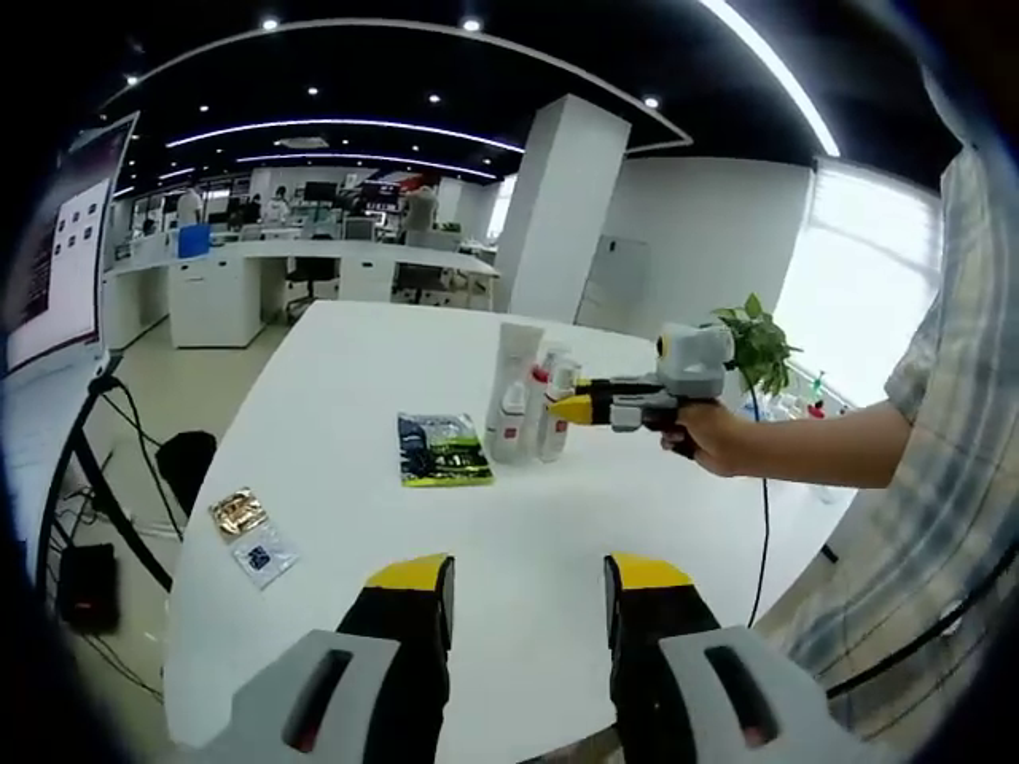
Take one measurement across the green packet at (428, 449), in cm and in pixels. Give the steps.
Real size ≈ 11.3 cm
Endpoints: (400, 449), (481, 449)
Size in pixels = 481 - 400 = 81 px
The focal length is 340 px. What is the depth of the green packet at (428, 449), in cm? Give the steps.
Distance from the camera = focal length * real size / size in pixels = 340 * 11.3 / 81 = 47.4 cm
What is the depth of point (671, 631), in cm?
6.2
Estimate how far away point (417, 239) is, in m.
3.132
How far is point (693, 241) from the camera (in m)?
2.539
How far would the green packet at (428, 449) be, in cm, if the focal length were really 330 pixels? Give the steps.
Distance from the camera = focal length * real size / size in pixels = 330 * 11.3 / 81 = 46.0 cm
